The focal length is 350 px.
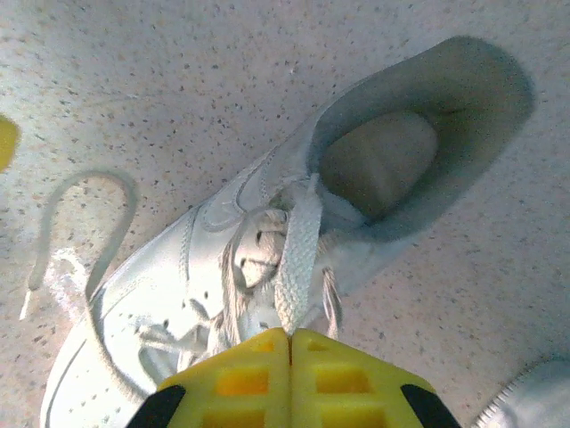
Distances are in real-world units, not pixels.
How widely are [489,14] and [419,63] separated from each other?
172mm

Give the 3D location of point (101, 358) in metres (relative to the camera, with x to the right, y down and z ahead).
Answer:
(-0.088, 0.067, 0.165)

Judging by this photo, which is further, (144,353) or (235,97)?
(235,97)

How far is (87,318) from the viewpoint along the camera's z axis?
18.0cm

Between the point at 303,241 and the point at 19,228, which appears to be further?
the point at 19,228

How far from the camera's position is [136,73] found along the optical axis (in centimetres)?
23.0

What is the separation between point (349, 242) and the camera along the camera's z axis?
0.421 ft

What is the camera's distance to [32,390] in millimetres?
215

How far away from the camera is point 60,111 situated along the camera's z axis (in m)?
0.224

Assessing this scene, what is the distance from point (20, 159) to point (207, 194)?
0.394 ft

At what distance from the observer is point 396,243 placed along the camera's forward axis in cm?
14.1

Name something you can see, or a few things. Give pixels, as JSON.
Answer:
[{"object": "lace", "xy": [297, 250]}]

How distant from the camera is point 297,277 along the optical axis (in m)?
0.099

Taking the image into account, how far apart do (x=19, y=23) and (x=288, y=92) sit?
17.9cm

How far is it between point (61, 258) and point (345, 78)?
0.224 m

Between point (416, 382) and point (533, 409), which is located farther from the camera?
point (533, 409)

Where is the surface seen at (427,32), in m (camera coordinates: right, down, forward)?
(0.103, -0.136, 0.254)

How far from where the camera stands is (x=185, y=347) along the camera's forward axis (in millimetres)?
153
